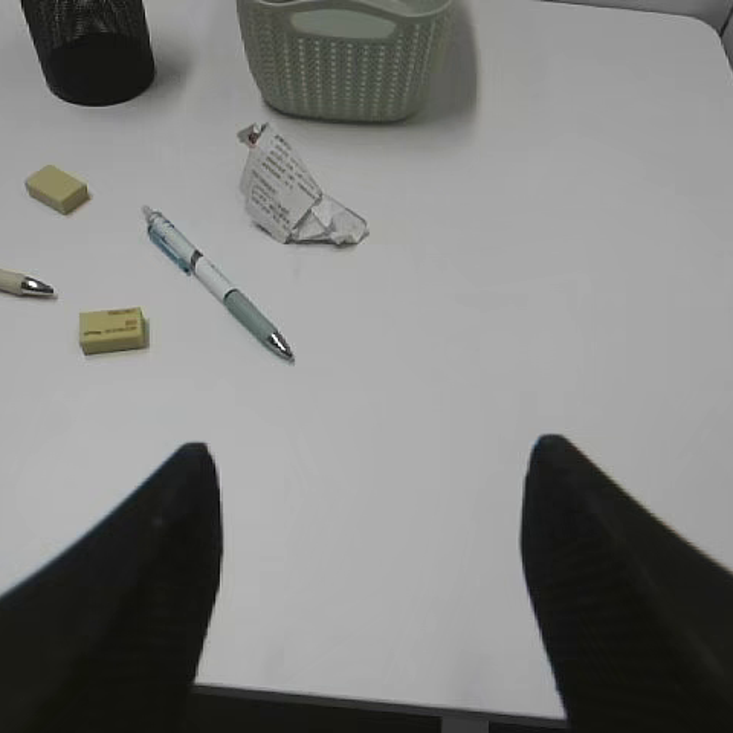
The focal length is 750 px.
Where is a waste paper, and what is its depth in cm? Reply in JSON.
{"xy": [292, 199], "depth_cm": 45.1}
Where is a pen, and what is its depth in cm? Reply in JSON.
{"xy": [217, 283], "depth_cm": 42.7}
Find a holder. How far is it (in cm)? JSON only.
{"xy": [89, 45], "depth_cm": 50.0}
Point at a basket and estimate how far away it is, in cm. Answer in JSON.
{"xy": [345, 54], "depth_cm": 48.2}
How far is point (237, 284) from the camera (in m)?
0.438
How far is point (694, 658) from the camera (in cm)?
6.5
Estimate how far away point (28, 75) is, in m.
0.541
